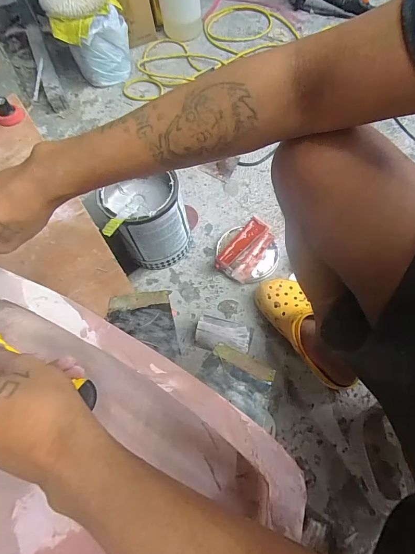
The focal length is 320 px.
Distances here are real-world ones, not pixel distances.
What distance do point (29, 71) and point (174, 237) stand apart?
969 millimetres

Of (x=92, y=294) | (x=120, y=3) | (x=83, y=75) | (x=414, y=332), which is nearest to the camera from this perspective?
(x=414, y=332)

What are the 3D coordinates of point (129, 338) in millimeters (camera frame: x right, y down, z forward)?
(-68, 54, 301)

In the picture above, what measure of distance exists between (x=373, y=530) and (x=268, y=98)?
2.214 ft

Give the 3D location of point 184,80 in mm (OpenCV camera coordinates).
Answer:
(-76, -681, 1035)

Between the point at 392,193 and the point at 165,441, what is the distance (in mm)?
322

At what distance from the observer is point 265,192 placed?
33.09 inches

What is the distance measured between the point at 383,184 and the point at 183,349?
0.531 meters

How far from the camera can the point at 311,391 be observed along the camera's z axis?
2.104 ft

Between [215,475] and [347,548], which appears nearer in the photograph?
[215,475]

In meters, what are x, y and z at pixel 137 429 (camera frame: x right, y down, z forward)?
(-0.067, 0.151, 0.341)

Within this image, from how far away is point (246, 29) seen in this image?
46.14 inches

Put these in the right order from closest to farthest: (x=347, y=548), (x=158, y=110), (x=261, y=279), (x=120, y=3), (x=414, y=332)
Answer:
(x=158, y=110)
(x=414, y=332)
(x=347, y=548)
(x=261, y=279)
(x=120, y=3)

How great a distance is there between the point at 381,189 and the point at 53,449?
0.313 meters

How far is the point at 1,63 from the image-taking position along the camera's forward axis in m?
0.925

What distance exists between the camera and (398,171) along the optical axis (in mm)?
265

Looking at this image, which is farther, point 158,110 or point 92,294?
point 92,294

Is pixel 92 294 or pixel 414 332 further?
pixel 92 294

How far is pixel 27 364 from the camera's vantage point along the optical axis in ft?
0.817

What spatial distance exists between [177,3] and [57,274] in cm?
110.0

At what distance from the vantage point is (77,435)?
0.701 ft

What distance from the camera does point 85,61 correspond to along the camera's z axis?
0.983 m

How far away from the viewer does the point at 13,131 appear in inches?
23.79
